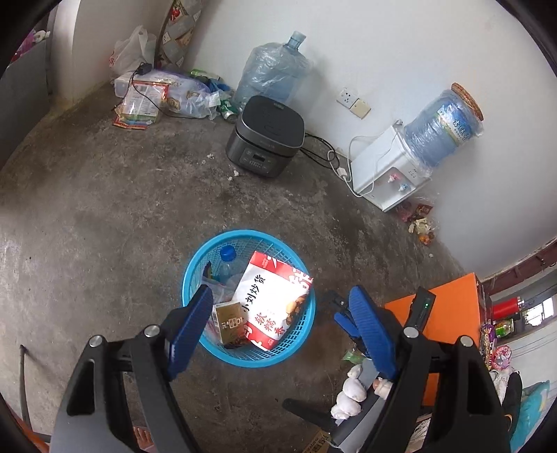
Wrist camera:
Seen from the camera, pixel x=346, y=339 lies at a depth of 67.8 centimeters.
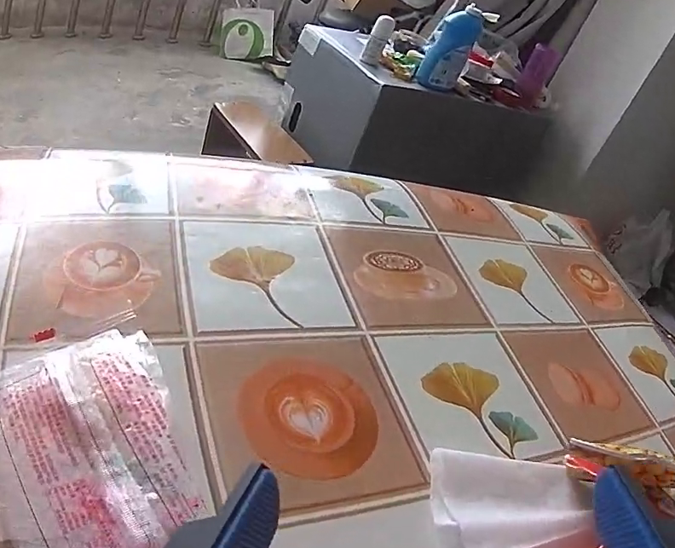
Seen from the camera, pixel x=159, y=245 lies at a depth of 30.3 centimeters.
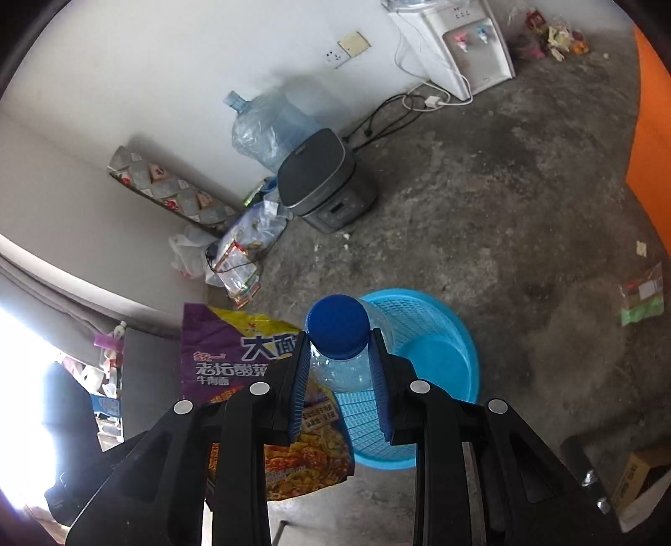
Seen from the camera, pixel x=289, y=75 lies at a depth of 75.5 centimeters.
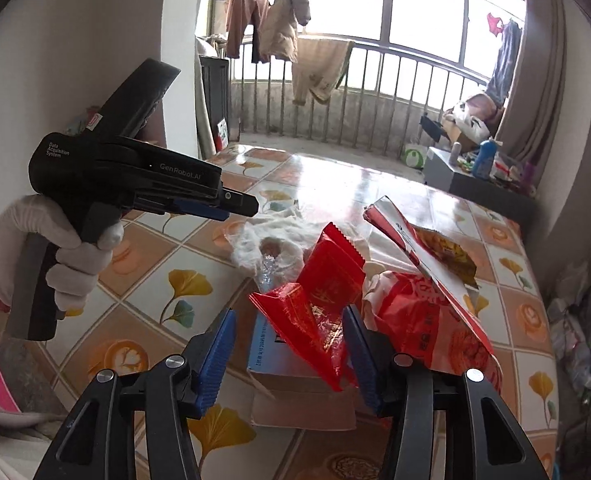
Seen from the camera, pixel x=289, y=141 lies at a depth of 226.7 centimeters.
